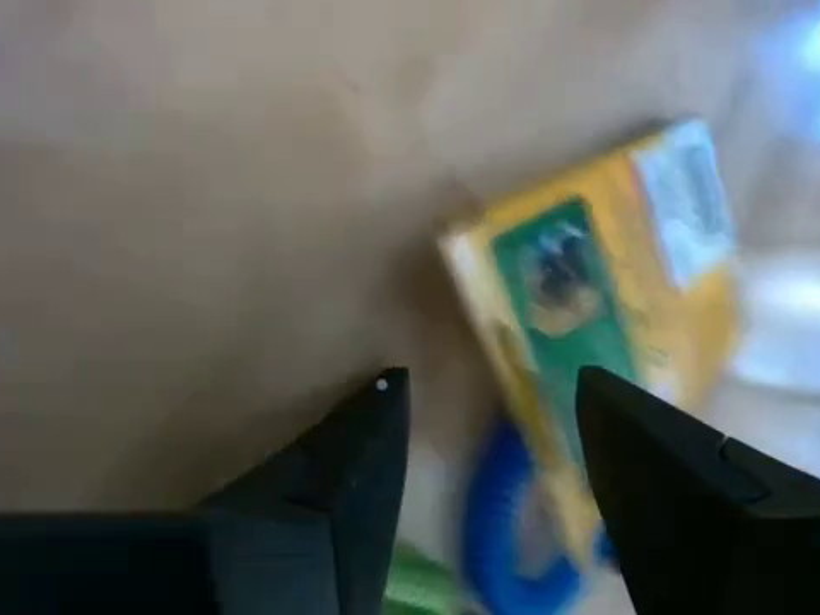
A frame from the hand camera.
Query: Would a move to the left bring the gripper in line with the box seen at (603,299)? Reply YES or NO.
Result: NO.
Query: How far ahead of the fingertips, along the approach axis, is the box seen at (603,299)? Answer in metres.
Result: 0.023m.
